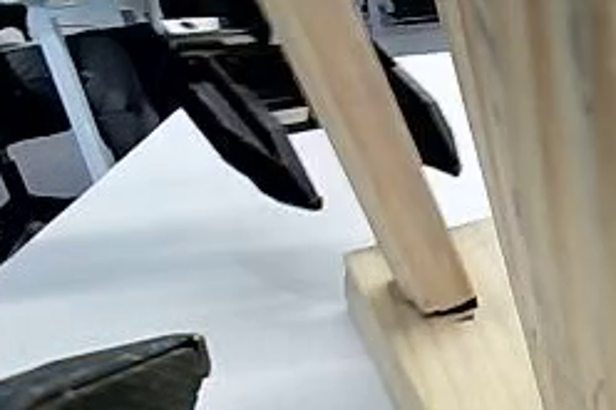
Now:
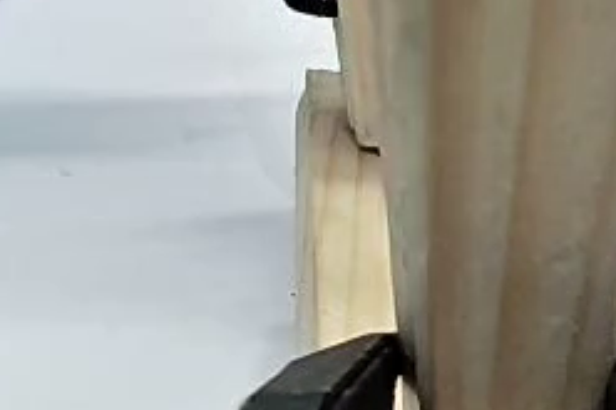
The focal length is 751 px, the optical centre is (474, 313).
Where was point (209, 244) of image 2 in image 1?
out of view
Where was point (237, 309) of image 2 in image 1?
out of view
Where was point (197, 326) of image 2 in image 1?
out of view
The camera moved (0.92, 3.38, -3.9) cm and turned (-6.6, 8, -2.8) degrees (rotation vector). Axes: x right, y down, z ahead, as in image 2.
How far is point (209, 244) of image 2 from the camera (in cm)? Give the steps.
Match in image 1: out of view, so can't triangulate
Depth ≈ 26.6 cm
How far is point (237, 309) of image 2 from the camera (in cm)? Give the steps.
Match in image 1: out of view, so can't triangulate
Depth ≈ 23.5 cm
